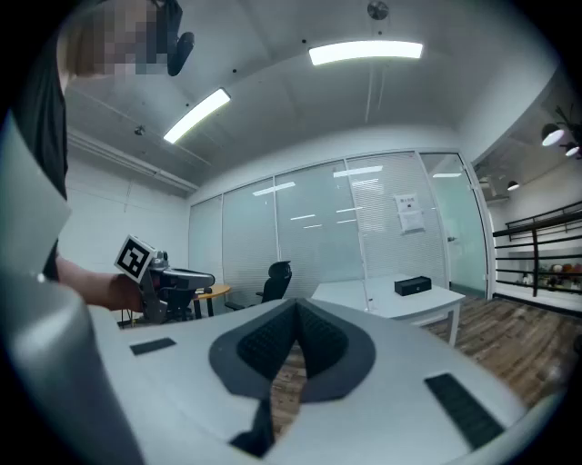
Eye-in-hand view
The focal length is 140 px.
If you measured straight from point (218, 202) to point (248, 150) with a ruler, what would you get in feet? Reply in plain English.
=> Straight-line distance, point (218, 202) to point (248, 150): 3.8 feet.
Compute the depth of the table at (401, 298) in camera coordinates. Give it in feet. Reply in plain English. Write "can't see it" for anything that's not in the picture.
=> From the viewpoint of this photo, the table at (401, 298) is 2.4 feet away.
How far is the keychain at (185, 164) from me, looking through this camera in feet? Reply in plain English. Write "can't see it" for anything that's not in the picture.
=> can't see it
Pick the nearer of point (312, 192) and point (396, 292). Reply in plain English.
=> Comparing how far point (312, 192) and point (396, 292) are from the camera, the nearer is point (396, 292).
